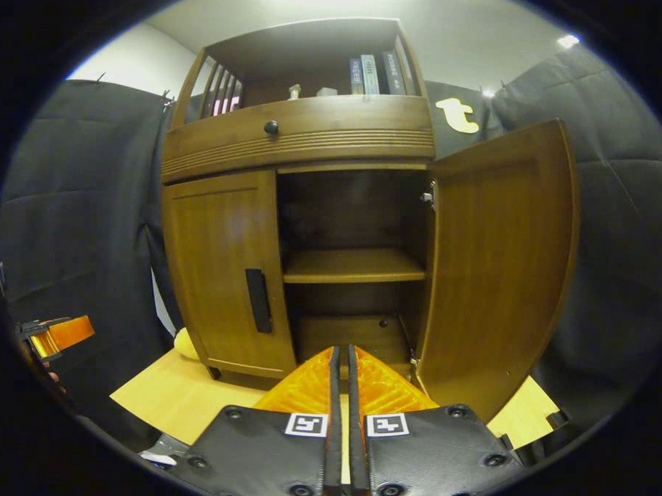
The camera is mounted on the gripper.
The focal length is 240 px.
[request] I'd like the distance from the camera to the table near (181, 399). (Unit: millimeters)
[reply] Its depth is about 411 mm.
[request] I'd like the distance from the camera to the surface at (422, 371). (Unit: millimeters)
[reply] Its depth is about 427 mm.
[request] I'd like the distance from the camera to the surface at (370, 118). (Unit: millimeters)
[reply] Its depth is about 358 mm.
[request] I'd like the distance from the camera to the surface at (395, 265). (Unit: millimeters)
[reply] Its depth is about 489 mm.
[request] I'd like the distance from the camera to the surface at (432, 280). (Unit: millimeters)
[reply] Its depth is about 389 mm.
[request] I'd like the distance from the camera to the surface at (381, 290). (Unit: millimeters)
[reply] Its depth is about 809 mm.
